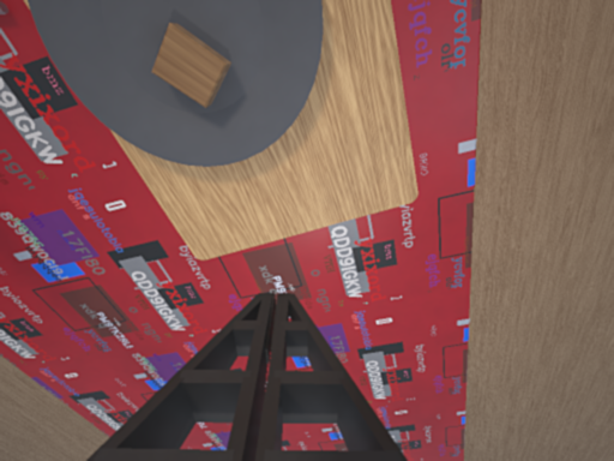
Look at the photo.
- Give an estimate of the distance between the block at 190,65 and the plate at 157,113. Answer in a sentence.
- The real-world distance between the block at 190,65 and the plate at 157,113 is approximately 6.1 cm.
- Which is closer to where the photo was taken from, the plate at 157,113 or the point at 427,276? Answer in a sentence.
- Depth-wise, of the plate at 157,113 and the point at 427,276, the nearer is the plate at 157,113.
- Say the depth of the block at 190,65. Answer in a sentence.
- The block at 190,65 has a depth from the camera of 23.5 cm.
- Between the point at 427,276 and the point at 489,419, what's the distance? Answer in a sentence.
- The distance from the point at 427,276 to the point at 489,419 is 255.8 cm.
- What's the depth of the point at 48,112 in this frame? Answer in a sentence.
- The image puts the point at 48,112 at a depth of 27.8 cm.
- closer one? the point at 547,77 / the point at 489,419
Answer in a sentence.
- Weighing the point at 547,77 against the point at 489,419 for camera distance, the nearer is the point at 547,77.
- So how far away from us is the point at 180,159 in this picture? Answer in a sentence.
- From the lens, the point at 180,159 is about 28.7 cm away.
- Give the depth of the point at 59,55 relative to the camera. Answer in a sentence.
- The estimated depth of the point at 59,55 from the camera is 24.1 cm.
